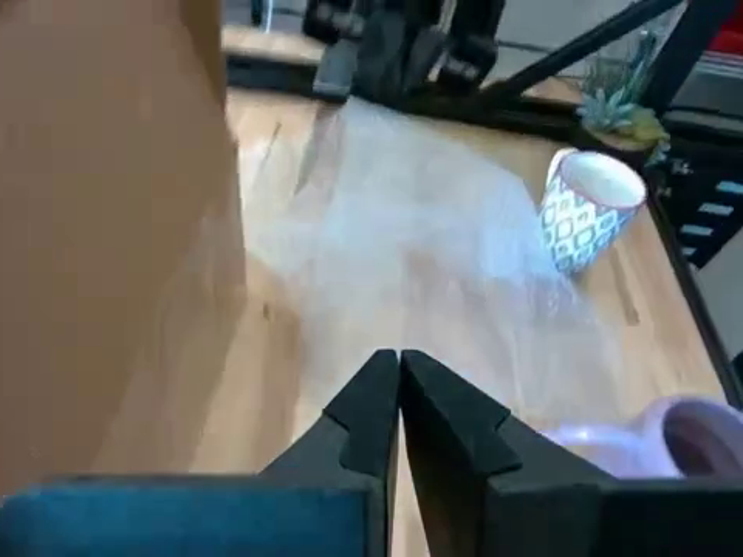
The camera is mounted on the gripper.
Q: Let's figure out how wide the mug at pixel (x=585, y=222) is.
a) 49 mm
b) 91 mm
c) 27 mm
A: b) 91 mm
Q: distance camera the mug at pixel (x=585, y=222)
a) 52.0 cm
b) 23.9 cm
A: a) 52.0 cm
